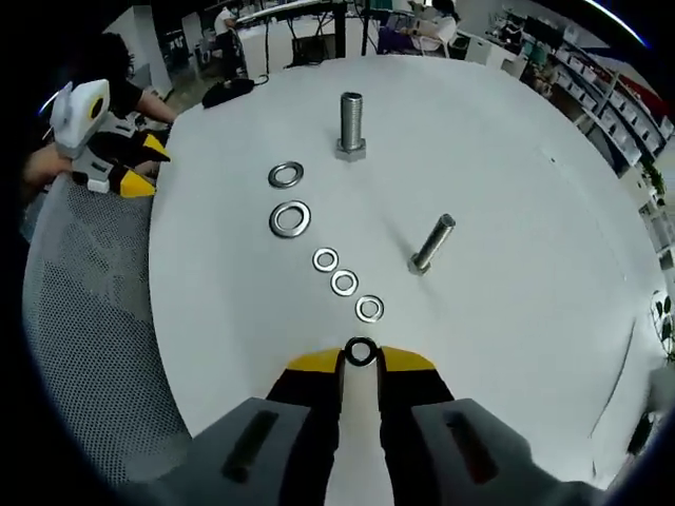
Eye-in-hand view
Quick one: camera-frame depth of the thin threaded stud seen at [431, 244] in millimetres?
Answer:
128mm
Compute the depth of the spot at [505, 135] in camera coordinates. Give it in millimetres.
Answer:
255mm
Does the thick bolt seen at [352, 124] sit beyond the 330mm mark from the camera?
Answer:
No
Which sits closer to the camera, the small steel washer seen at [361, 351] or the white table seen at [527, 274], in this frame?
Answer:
The small steel washer
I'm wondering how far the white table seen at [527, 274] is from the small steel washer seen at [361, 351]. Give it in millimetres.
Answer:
162mm
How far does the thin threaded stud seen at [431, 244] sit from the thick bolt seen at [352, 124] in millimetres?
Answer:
129mm
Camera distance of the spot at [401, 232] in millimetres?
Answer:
173mm
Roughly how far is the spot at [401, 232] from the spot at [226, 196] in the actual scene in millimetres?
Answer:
170mm
